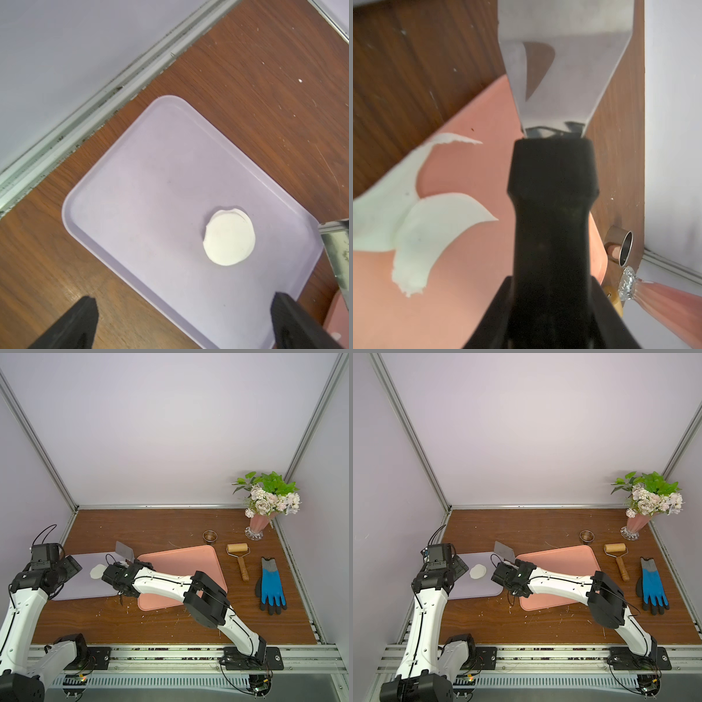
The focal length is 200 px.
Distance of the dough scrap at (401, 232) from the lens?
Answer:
Around 13.3 centimeters
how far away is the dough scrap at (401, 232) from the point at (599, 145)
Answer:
Around 30.8 centimeters
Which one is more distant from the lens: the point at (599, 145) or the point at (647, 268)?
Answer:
The point at (647, 268)
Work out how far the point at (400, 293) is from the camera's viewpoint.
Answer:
Around 14.2 centimeters
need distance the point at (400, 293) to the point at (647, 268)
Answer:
Around 89.1 centimeters
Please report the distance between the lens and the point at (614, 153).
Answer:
Around 39.0 centimeters
